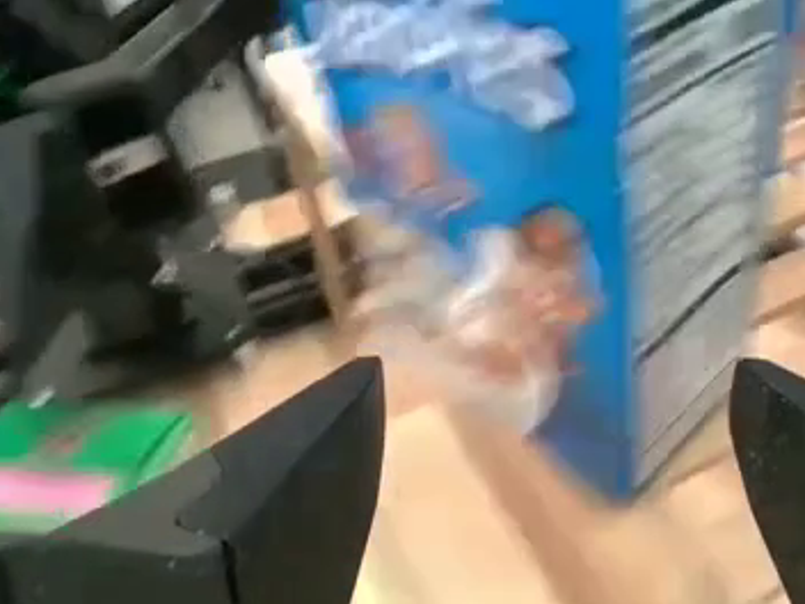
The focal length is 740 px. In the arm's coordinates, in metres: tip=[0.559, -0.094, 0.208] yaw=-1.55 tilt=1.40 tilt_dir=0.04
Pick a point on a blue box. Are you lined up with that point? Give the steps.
Blue box: pixel (614, 147)
Going straight down, the gripper lands at: (586, 571)
Offset right in the image ≈ 0.009 m
Offset up in the image ≈ 0.000 m
Image right, in the arm's axes = (cos(yaw), sin(yaw)) = (cos(-1.55), sin(-1.55)) = (0.021, -1.000)
Image up, in the arm's axes = (-sin(yaw), cos(yaw)) = (1.000, 0.021)
Move = offset right * image right + offset up * image up = 0.009 * (0.021, -1.000) + 0.000 * (1.000, 0.021) = (0.000, -0.009) m
Target = tip + move = (0.559, -0.094) + (0.000, -0.009) = (0.559, -0.103) m
Distance to move = sqrt(0.000^2 + (-0.009)^2) = 0.009 m
Lined up (within 0.02 m)? 0.009 < 0.02, so yes
